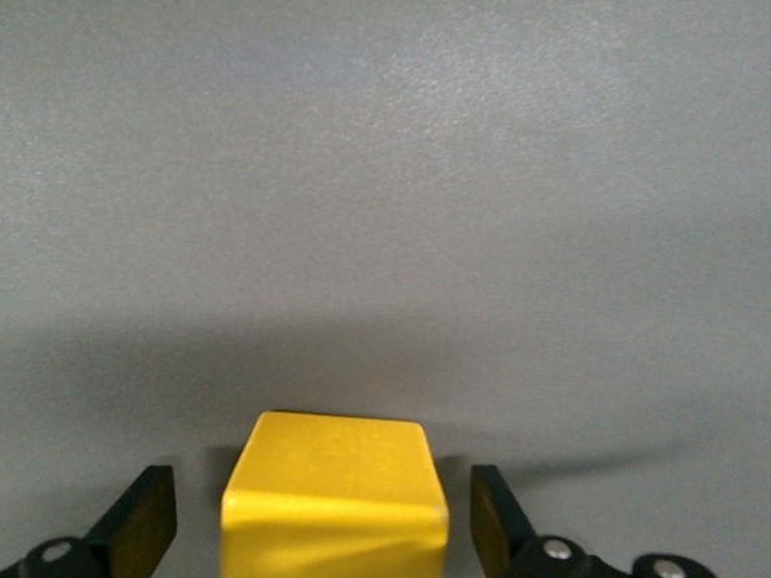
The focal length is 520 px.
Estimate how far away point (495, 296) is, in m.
0.150
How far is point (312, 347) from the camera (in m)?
0.151
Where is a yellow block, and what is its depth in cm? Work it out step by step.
Location: (335, 507)
Edges: (222, 515), (447, 521)
Apparent span = √((447 − 222)² + (521 − 515)²) = 225 px
Physical span ≈ 4.6 cm
Distance = focal length × physical span / apparent span = 520 × 4.6 / 225 = 10.6 cm
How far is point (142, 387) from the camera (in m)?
0.152
